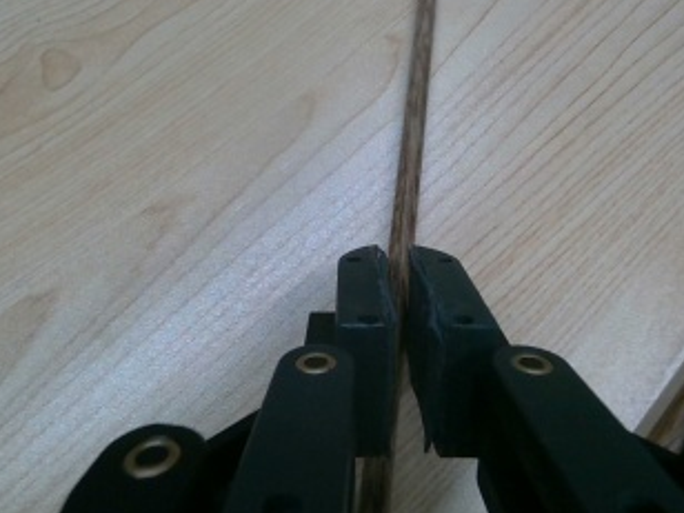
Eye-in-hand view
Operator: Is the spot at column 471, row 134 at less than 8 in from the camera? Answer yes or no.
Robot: Yes
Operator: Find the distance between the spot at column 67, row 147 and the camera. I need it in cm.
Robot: 12.9 cm
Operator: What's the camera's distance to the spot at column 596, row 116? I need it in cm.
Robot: 13.3 cm
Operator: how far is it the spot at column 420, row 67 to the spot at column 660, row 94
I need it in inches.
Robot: 2.7 in
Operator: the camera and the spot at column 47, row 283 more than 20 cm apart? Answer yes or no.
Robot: No
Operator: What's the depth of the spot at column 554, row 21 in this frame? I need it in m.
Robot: 0.145 m
